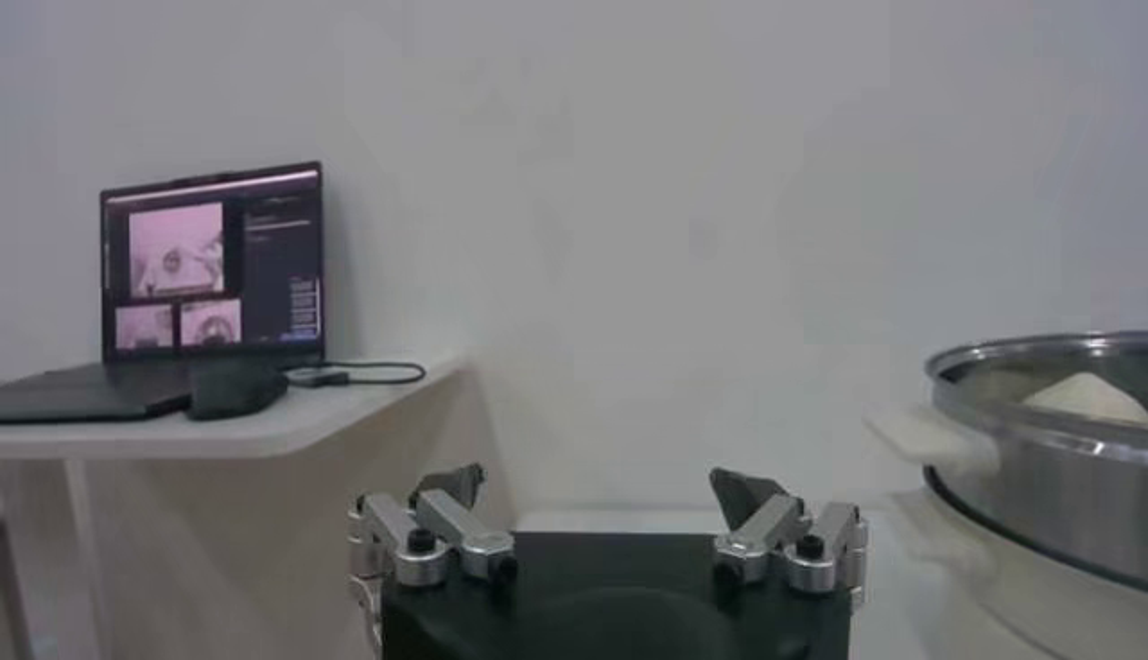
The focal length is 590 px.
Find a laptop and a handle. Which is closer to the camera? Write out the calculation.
Laptop: at (208, 239), depth ≈ 77.5 cm
Handle: at (926, 438), depth ≈ 33.8 cm
Depths: 33.8 < 77.5
Closer to the camera: handle
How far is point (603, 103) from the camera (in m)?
0.693
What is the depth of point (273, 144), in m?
0.789
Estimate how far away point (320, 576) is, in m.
0.834
